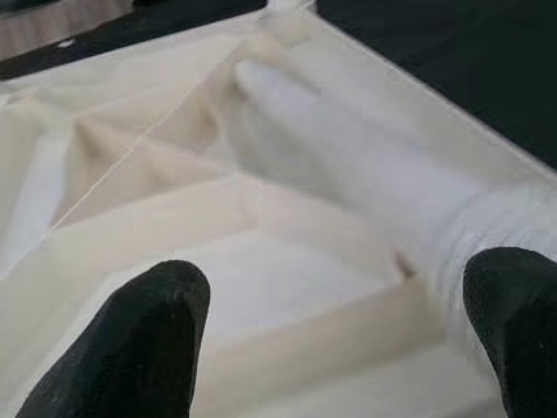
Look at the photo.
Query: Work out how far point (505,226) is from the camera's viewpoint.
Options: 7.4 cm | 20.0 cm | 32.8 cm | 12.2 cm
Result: 12.2 cm
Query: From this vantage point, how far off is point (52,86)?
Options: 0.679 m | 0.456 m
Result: 0.456 m
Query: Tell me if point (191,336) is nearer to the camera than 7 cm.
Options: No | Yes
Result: No
